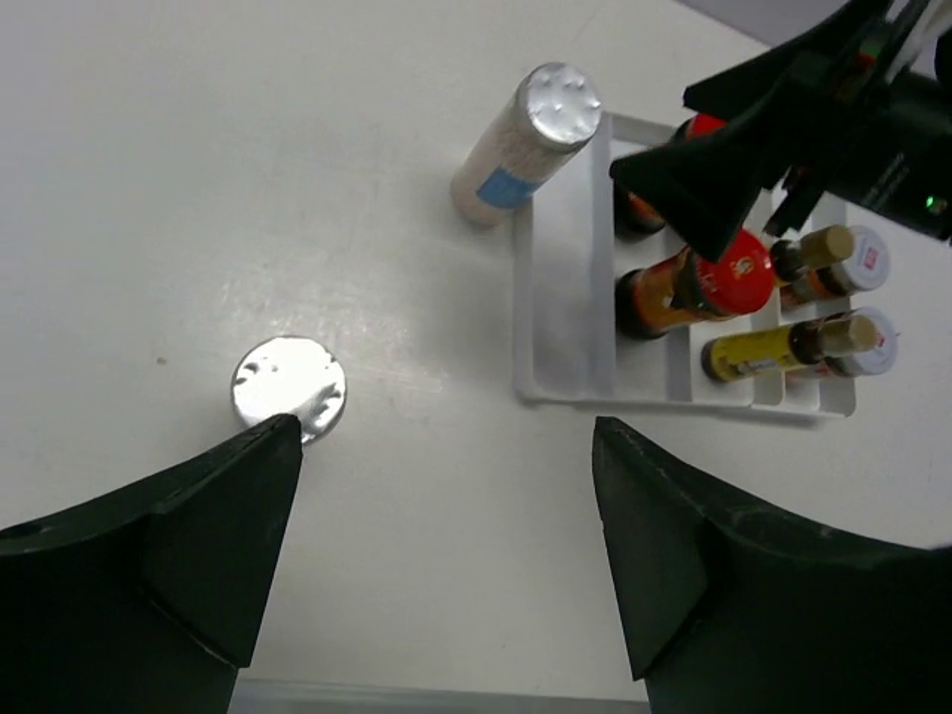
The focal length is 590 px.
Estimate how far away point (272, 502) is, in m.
0.129
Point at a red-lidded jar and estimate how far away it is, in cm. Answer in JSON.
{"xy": [682, 290], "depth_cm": 43.8}
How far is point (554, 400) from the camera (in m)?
0.511
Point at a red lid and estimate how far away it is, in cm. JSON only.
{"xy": [735, 283], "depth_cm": 41.6}
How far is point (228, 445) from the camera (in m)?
0.119
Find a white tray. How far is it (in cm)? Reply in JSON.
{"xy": [570, 357], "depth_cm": 52.0}
